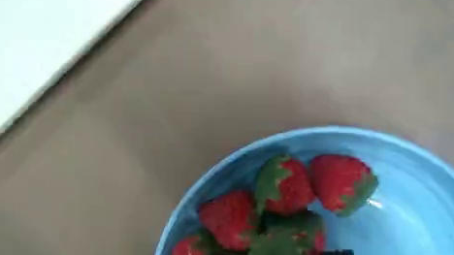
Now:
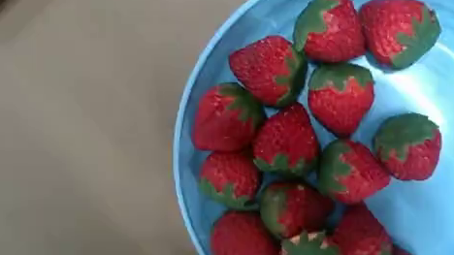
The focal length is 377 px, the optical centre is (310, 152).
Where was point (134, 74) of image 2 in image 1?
[109, 212]
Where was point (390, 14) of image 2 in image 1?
[335, 177]
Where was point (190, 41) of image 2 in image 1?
[161, 183]
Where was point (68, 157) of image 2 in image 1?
out of view
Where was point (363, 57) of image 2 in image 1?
[316, 199]
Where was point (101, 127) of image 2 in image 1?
out of view
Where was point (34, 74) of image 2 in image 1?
[11, 214]
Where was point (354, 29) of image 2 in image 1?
[305, 189]
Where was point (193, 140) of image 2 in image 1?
out of view
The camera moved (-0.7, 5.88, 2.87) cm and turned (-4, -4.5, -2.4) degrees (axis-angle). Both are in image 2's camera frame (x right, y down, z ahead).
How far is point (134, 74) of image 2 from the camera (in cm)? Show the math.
In image 1: (109, 212)
Lens distortion: small
Without the rotation = (109, 212) rotated by (4, 4.5, 2.4) degrees = (145, 176)
Disparity in y = 176 − 74 = 102 px
Pixels from centre = 176 − 152 = 24 px
Depth = (focal length × move down − pixels from centre × move ahead) / disparity = (377 × 5.88 − 24 × 2.87) / 102 = (2216.76 − 68.88) / 102 = 2147.88 / 102 = 21.1 cm
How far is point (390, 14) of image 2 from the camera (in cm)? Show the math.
In image 1: (335, 177)
Lens distortion: small
Without the rotation = (335, 177) rotated by (4, 4.5, 2.4) degrees = (364, 152)
Disparity in y = 152 − 14 = 138 px
Pixels from centre = 152 − 152 = 0 px
Depth = (focal length × move down − pixels from centre × move ahead) / disparity = (377 × 5.88 − 0 × 2.87) / 138 = (2216.76 − 0) / 138 = 2216.76 / 138 = 16.1 cm
